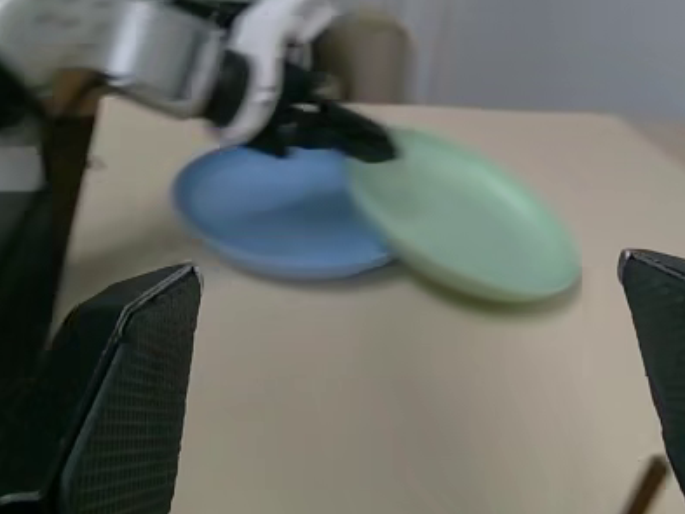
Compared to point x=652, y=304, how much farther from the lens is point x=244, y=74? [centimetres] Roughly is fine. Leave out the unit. 32
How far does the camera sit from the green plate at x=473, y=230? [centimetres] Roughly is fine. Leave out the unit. 53
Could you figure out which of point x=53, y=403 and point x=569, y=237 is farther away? point x=569, y=237
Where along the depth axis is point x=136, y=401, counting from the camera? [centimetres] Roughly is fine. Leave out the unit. 7
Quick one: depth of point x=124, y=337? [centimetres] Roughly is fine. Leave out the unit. 7
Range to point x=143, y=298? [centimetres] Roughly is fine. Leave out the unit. 8
